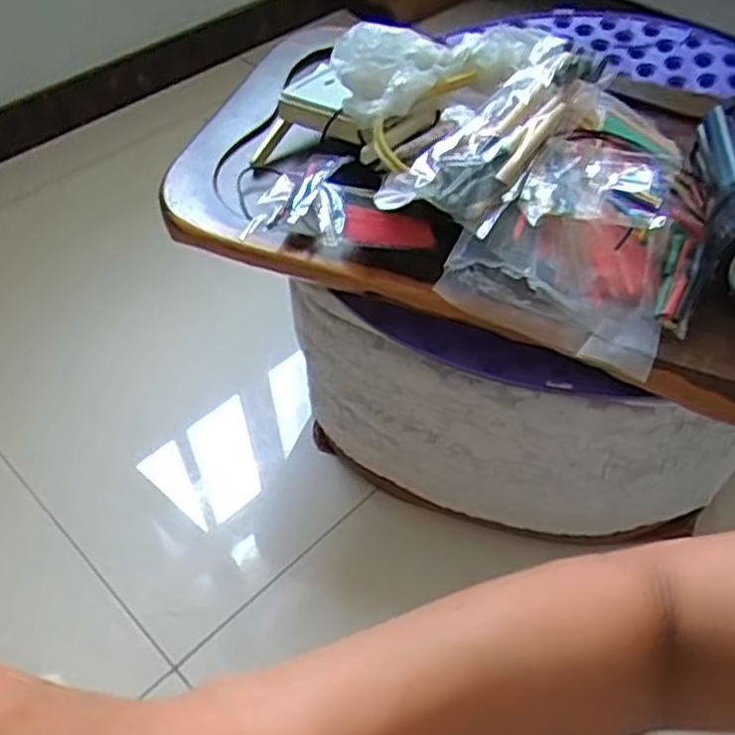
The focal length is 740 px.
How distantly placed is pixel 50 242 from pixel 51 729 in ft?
5.229

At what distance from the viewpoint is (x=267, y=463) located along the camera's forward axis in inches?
92.86

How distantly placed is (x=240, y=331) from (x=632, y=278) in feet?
4.815

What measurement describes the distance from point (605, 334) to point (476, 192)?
0.461ft

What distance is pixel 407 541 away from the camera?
86.8 centimetres

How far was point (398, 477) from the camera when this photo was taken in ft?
2.545

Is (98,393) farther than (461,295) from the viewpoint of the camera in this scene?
Yes

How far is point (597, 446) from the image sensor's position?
0.646 m

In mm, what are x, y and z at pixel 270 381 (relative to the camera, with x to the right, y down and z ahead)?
(-279, 42, 2142)

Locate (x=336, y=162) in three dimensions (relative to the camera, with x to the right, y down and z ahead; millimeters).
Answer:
(-25, -165, 596)

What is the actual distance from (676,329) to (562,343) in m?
0.084

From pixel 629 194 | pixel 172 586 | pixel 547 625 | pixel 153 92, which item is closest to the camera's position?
pixel 547 625

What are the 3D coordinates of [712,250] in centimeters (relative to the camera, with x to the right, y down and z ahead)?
(25.0, -8.4, 53.7)

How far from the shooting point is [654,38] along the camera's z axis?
2.865 ft

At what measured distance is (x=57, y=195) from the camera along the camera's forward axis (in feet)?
4.957

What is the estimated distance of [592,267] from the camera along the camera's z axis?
562mm

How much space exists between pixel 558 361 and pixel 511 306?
2.49 inches

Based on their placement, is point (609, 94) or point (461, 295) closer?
point (461, 295)

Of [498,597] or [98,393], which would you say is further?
[98,393]

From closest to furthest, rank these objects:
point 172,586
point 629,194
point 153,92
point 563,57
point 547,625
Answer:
point 547,625
point 629,194
point 563,57
point 153,92
point 172,586

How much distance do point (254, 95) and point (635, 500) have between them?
0.539m

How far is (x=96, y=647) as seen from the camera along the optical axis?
3.922 feet

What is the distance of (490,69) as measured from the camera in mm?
636
